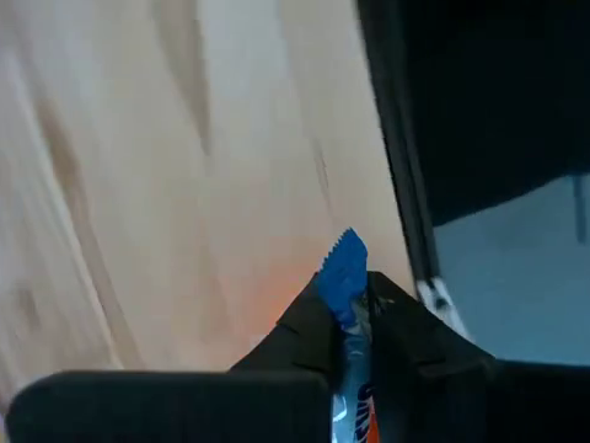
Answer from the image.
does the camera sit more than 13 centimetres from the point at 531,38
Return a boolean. true
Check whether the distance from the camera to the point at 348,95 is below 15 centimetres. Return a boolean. false
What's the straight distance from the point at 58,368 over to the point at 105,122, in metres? 0.185 metres
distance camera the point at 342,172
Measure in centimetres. 28.7 centimetres
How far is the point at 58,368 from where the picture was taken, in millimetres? 300 millimetres
